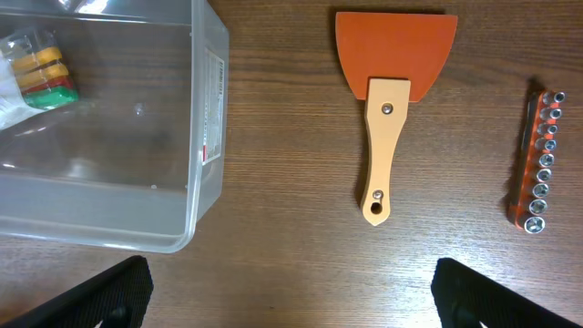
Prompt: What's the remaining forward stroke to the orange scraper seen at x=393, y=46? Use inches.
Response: 7.6in

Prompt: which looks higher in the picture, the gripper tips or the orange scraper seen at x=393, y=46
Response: The orange scraper seen at x=393, y=46

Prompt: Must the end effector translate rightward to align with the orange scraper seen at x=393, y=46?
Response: Yes

